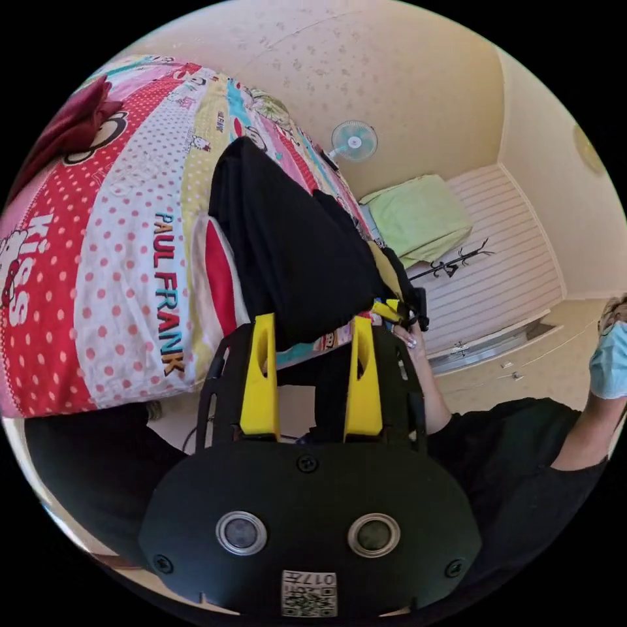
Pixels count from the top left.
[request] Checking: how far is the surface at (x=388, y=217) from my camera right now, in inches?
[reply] Roughly 75.8 in
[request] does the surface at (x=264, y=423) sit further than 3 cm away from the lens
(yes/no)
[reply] Yes
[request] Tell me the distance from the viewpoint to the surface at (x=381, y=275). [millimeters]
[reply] Roughly 709 mm
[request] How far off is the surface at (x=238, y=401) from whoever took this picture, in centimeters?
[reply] Roughly 7.0 cm
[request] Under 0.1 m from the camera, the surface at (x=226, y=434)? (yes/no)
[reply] Yes
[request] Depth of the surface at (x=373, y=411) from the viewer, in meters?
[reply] Roughly 0.067 m
